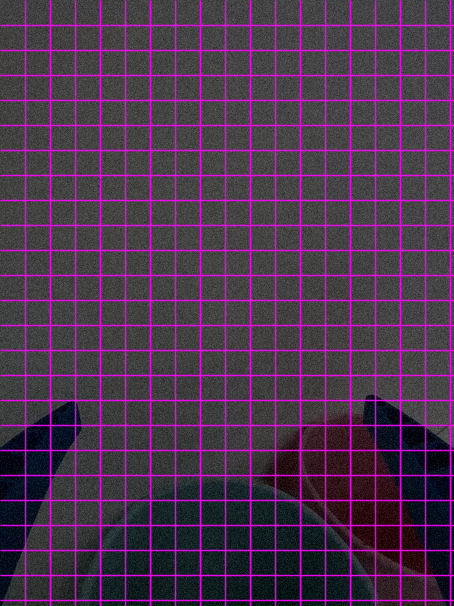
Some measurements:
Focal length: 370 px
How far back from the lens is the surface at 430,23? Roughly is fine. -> Approx. 26 centimetres
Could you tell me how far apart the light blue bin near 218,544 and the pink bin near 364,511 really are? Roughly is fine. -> Approx. 21 centimetres
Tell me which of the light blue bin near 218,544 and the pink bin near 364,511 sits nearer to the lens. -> The light blue bin
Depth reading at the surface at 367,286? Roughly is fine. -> Approx. 33 centimetres
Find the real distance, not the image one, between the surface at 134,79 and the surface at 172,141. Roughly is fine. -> Approx. 3 centimetres
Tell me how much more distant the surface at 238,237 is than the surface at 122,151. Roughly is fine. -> Approx. 6 centimetres
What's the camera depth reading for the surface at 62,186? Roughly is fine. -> Approx. 15 centimetres
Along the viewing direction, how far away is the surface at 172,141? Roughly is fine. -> Approx. 17 centimetres
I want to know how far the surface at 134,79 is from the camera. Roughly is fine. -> Approx. 15 centimetres
